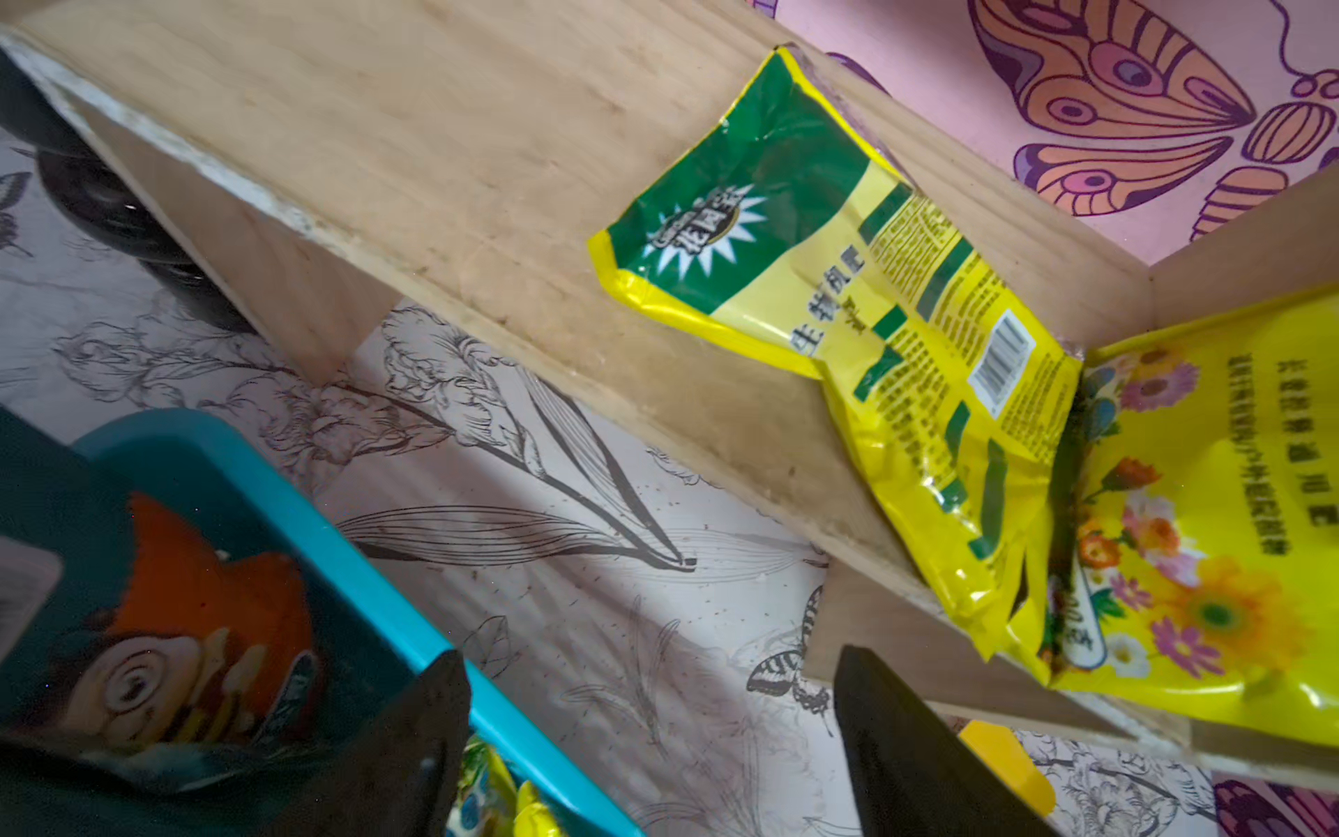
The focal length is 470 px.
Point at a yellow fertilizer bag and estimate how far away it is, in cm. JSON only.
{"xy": [783, 248], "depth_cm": 12.2}
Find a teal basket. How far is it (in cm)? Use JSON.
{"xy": [183, 457], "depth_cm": 19.6}
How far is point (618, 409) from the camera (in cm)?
13.1
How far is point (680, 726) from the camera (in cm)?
29.6
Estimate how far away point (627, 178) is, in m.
0.16
